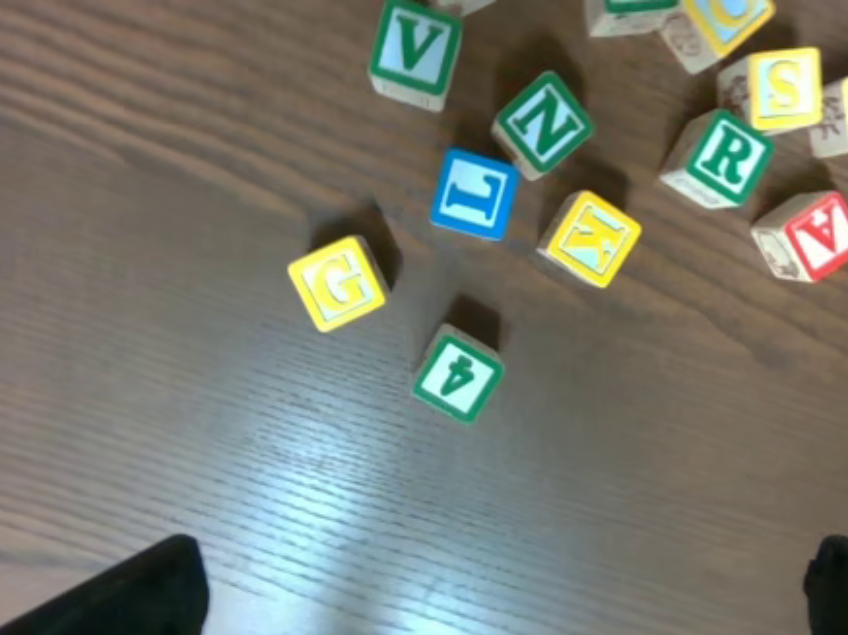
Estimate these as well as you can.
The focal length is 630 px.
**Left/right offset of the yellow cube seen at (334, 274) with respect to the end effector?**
Approximately 0.066 metres to the left.

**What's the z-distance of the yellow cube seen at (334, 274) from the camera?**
It's roughly 0.251 metres from the lens.

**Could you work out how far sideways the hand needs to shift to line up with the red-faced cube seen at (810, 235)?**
Maybe 0.132 metres to the right.

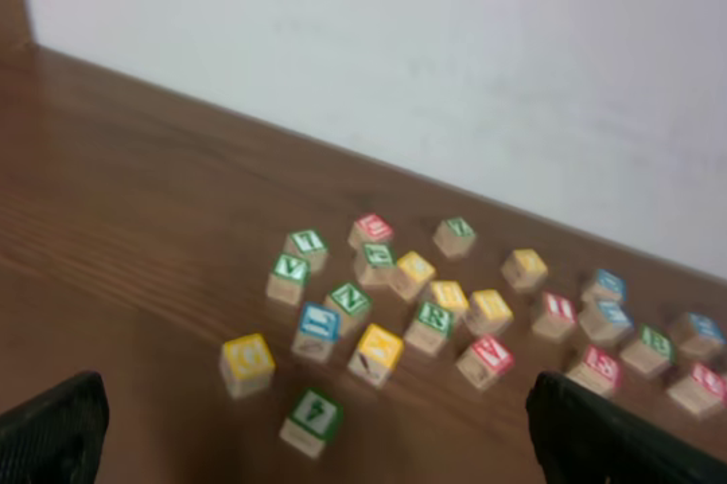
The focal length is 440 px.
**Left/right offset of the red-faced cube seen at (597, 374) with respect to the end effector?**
Approximately 0.249 metres to the right.

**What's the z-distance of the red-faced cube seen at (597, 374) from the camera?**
It's roughly 0.381 metres from the lens.

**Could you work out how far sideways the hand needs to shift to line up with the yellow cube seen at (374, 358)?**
Maybe 0.047 metres to the right.

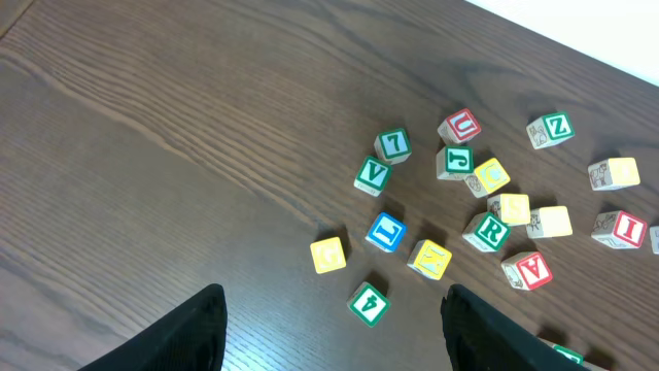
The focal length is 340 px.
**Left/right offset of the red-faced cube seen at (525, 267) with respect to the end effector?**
Approximately 0.194 metres to the right.

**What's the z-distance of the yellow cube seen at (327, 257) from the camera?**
It's roughly 0.330 metres from the lens.

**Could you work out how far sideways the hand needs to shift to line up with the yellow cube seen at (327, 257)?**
Maybe 0.004 metres to the left.

